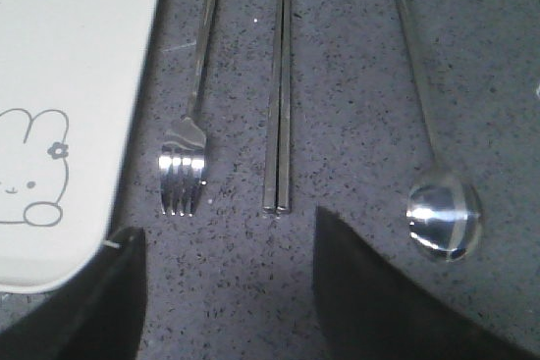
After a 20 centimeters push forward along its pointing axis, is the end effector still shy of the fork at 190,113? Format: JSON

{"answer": false}

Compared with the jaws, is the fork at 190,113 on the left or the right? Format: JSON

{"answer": "left"}

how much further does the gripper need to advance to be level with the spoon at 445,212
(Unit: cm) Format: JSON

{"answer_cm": 11.8}

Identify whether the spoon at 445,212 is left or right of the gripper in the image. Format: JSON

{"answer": "right"}

